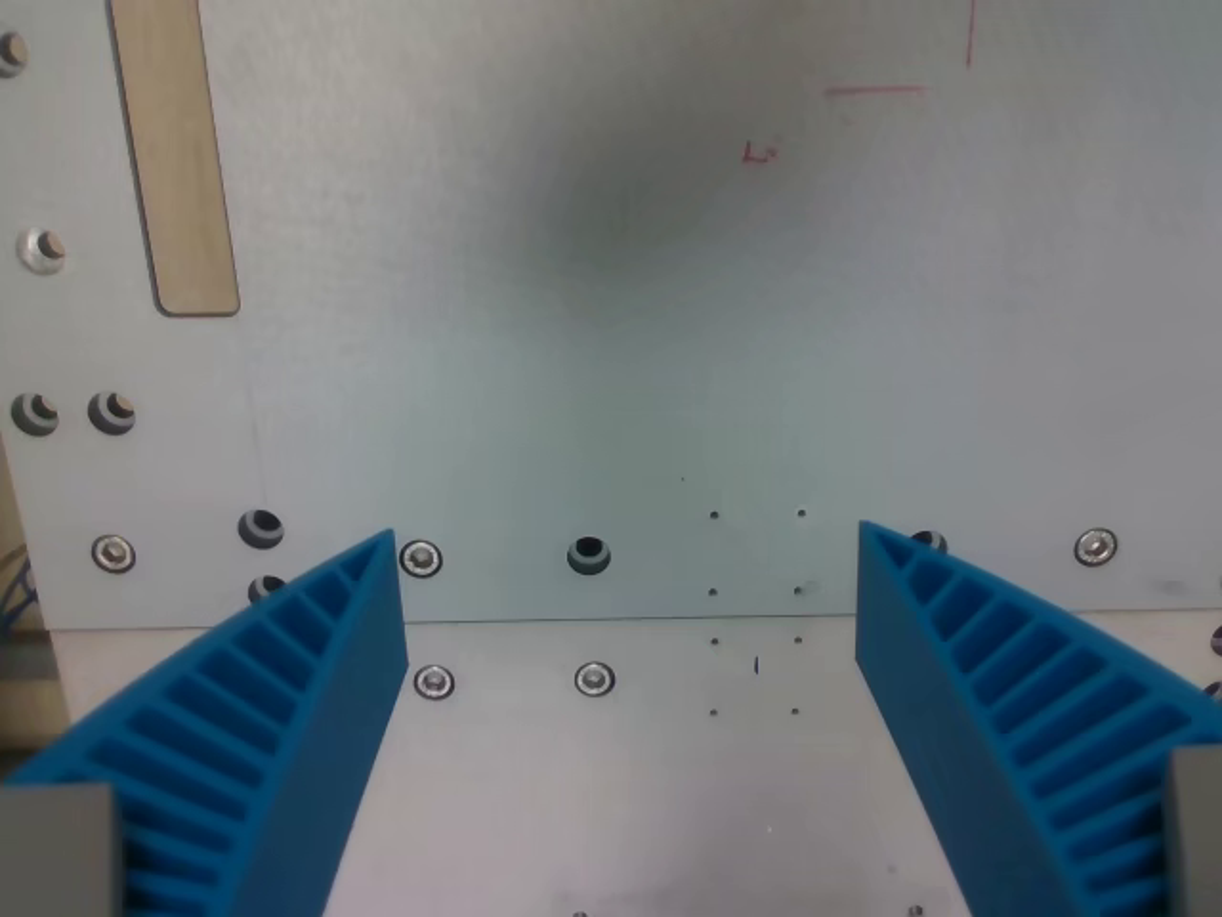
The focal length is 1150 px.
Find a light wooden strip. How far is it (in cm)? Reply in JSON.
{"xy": [178, 153], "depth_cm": 41.7}
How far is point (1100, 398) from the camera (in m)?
0.458
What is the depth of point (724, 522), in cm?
47.6
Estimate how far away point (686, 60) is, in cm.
40.5
